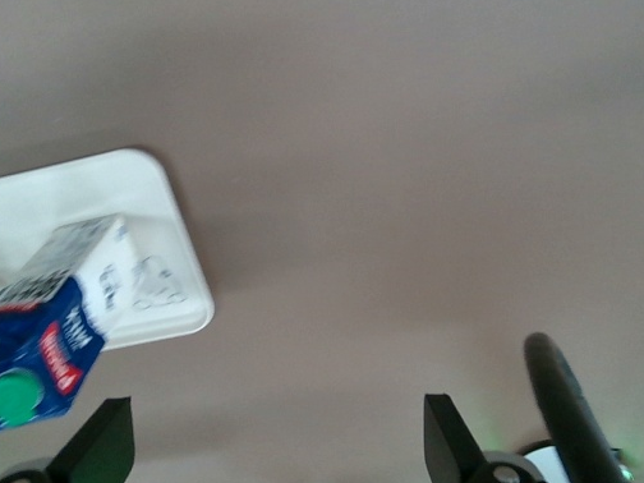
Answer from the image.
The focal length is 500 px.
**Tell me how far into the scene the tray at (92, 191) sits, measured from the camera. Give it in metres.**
0.481 m

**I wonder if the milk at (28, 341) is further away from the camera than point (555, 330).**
Nope

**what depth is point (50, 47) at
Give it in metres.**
0.417 m

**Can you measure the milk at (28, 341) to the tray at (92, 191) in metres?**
0.186 m

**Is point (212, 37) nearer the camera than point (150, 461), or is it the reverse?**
Point (212, 37)

